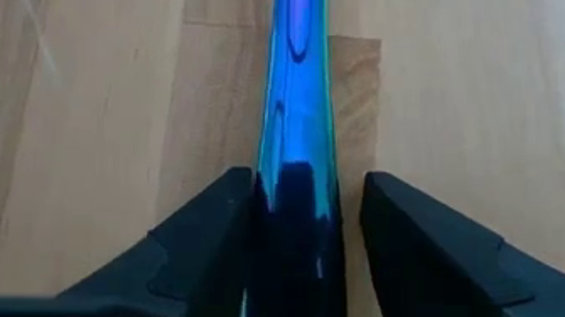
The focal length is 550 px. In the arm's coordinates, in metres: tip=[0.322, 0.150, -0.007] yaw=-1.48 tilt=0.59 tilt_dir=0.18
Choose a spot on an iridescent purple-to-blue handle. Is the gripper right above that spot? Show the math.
Iridescent purple-to-blue handle: pixel (294, 304)
Going straight down, the gripper lands at: (310, 196)
Gap right in the picture ≈ -0.004 m
Gap up in the picture ≈ -0.020 m
Picture right, in the arm's axes = (cos(yaw), sin(yaw)) = (cos(-1.48), sin(-1.48)) = (0.091, -0.996)
Picture up, in the arm's axes = (-sin(yaw), cos(yaw)) = (0.996, 0.091)
Move = gap right * picture right + gap up * picture up = -0.004 * (0.091, -0.996) + (-0.020) * (0.996, 0.091) = (-0.020, 0.002) m
Target = tip + move = (0.322, 0.150) + (-0.020, 0.002) = (0.302, 0.152) m
Distance to move = sqrt((-0.020)^2 + 0.002^2) = 0.02010 m
Lined up (within 0.02 m)? 0.02010 >= 0.02, so no
